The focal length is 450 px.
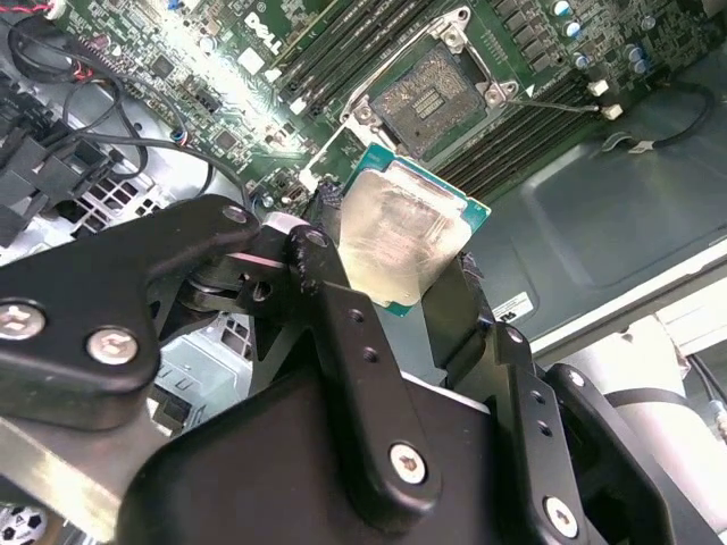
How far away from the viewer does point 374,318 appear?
8.9 cm

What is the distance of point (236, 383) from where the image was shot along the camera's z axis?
34.0cm

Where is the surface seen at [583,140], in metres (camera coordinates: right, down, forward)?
(0.154, -0.090, 0.310)

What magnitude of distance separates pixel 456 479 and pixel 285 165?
0.933ft

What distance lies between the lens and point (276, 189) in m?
0.336

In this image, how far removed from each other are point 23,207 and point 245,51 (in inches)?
6.31

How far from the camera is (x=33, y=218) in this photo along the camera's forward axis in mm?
262

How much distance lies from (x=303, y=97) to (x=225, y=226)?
0.213m

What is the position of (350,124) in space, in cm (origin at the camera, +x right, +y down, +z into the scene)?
(-0.7, -9.7, 29.8)

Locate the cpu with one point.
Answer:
(403, 233)

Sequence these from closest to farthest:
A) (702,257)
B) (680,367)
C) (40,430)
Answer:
1. (40,430)
2. (702,257)
3. (680,367)

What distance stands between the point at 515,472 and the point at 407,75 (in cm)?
26.4

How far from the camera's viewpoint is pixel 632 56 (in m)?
0.275

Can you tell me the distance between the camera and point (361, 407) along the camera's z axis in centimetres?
6.7

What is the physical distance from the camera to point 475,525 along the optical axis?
0.218ft

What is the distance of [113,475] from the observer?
0.055 m

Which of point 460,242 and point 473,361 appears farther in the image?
point 460,242

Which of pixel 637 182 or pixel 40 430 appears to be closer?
pixel 40 430
